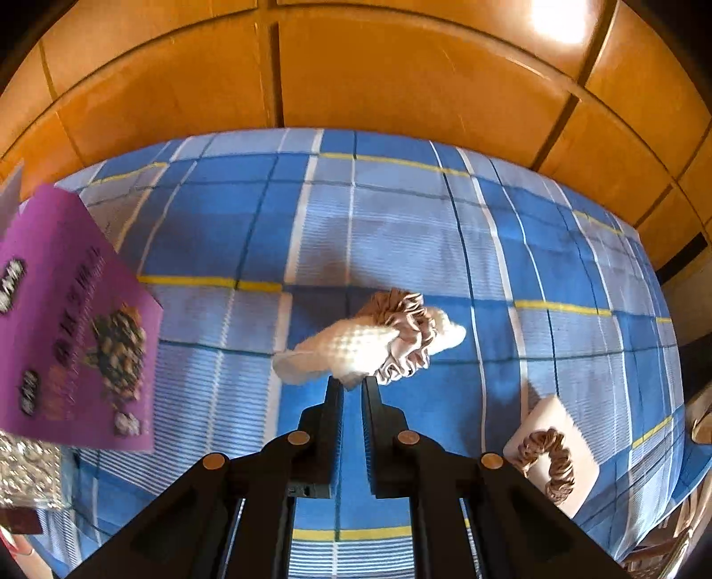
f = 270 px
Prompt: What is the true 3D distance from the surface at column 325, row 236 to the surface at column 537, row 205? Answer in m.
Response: 0.26 m.

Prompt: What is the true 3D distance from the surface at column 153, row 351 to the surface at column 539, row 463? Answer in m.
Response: 0.26 m.

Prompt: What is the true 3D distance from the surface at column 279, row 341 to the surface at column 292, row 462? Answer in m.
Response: 0.10 m.

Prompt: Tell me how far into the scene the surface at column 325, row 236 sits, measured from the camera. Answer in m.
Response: 0.20 m.

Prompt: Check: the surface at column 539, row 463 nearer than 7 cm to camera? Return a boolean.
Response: False

